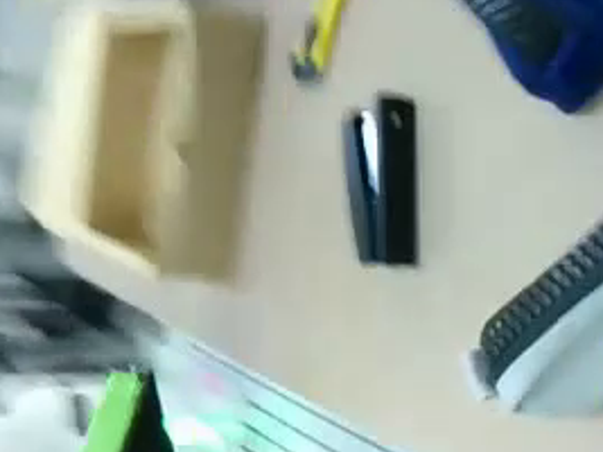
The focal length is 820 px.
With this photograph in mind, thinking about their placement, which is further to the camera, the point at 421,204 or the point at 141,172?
the point at 141,172

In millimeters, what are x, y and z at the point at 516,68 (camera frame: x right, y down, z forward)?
(116, -85, 432)

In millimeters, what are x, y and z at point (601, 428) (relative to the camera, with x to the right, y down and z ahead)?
(172, 119, 447)

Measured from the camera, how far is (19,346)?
2515 mm

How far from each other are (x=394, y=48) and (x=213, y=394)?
588mm

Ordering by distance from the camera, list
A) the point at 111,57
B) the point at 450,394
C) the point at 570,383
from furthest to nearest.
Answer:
the point at 111,57 → the point at 450,394 → the point at 570,383

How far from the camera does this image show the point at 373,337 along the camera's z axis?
61.2cm

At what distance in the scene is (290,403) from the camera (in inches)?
36.24

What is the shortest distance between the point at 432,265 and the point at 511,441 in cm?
13.5

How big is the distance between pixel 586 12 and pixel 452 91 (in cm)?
15.4

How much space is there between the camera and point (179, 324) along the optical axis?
854 millimetres

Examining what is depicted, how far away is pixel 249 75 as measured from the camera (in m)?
0.74

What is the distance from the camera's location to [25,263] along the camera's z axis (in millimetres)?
2516

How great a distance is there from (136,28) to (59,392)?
456 mm

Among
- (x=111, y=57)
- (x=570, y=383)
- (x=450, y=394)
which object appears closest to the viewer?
(x=570, y=383)

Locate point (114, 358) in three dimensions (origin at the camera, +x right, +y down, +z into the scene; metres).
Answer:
(-0.627, 0.445, 2.694)

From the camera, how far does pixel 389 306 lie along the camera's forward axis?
1.971 feet

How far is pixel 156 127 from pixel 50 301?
206.0 cm

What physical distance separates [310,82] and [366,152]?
131mm

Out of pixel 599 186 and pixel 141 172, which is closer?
pixel 599 186

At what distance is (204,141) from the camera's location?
2.382ft

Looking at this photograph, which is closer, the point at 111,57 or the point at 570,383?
the point at 570,383

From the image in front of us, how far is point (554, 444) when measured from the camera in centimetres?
47.4
